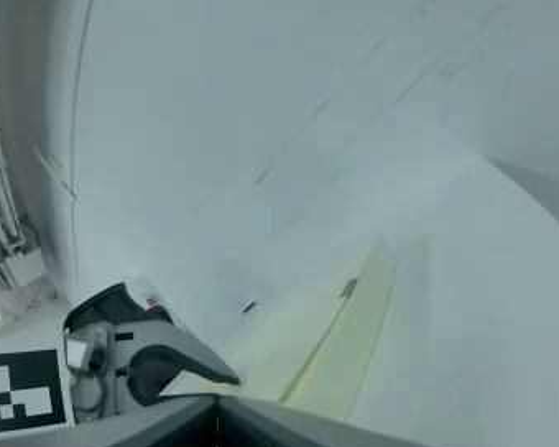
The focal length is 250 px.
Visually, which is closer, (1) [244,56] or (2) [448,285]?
(2) [448,285]

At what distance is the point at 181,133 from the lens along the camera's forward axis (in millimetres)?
837

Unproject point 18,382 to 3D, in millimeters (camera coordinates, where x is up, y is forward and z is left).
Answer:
(-91, 78, 158)

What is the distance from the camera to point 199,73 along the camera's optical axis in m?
0.71

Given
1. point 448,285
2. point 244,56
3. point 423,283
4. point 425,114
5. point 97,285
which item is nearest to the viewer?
point 448,285

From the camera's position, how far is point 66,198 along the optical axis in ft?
5.12

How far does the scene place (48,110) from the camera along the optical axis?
122.3 cm

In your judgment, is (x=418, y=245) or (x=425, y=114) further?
(x=425, y=114)

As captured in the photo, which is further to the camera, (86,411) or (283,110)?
(283,110)

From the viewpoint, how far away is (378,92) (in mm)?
544

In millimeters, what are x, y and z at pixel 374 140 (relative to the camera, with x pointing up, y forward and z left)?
(196, 590, -222)

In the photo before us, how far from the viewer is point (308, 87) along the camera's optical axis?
0.61 m

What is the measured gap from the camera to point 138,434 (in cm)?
5.1

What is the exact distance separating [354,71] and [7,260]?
145.74 inches

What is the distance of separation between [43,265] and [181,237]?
3.26m

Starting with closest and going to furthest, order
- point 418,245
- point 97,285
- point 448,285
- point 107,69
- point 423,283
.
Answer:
point 448,285 → point 423,283 → point 418,245 → point 107,69 → point 97,285

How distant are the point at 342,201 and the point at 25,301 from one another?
17.630 feet

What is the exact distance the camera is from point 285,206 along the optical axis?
76.9cm

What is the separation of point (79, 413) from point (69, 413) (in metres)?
0.02

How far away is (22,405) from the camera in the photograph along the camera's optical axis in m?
0.07

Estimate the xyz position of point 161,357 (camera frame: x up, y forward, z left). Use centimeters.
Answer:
(-11.4, 17.6, 9.9)

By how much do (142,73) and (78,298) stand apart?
11.873 ft

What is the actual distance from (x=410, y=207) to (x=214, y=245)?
70.6cm
